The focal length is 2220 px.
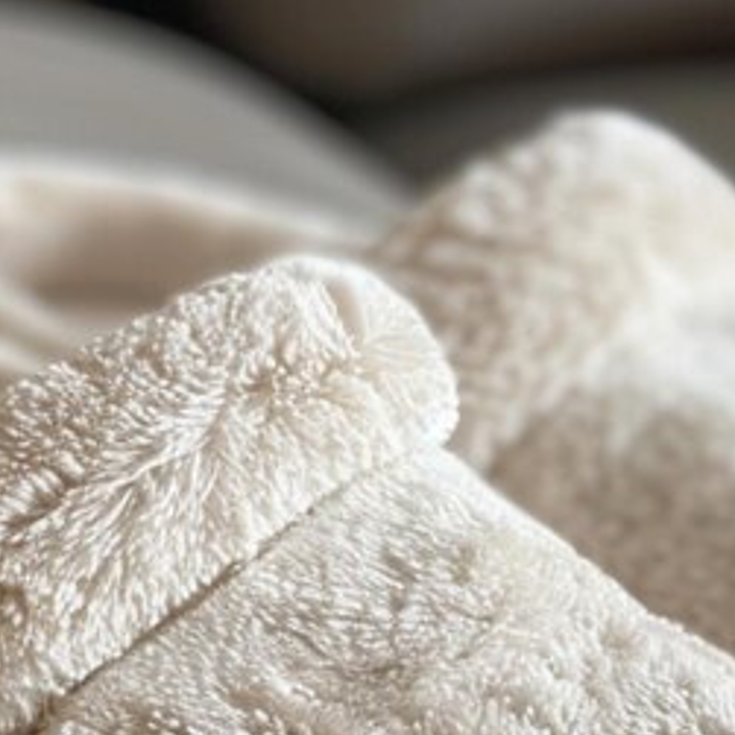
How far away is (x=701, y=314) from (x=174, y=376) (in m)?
0.21

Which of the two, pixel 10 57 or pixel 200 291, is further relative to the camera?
pixel 10 57

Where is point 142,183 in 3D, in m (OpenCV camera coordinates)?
(-0.08, -0.07, 0.81)

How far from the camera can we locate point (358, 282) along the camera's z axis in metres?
0.50

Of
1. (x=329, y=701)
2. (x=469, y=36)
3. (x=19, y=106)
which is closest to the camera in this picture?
(x=329, y=701)

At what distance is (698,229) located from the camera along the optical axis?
0.63 metres

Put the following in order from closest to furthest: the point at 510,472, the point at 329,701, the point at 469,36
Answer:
the point at 329,701 < the point at 510,472 < the point at 469,36

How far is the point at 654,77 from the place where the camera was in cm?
118

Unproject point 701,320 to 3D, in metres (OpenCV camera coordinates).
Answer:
(0.09, -0.01, 0.63)

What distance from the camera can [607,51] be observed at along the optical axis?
3.87 feet

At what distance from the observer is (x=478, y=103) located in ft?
3.81

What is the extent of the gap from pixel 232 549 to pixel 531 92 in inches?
28.9

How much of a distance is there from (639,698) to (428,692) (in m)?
0.04

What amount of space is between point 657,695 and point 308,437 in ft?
0.30

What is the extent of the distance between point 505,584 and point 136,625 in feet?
0.25

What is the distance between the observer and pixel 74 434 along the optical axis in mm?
459

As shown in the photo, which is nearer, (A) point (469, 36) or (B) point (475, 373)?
(B) point (475, 373)

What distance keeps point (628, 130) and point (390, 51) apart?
51cm

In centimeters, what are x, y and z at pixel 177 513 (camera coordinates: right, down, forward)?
(-4, 3, 46)

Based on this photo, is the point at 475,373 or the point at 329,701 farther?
the point at 475,373

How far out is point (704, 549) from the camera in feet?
1.85

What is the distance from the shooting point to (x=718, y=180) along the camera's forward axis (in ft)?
2.11

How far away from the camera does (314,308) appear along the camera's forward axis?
0.49 metres
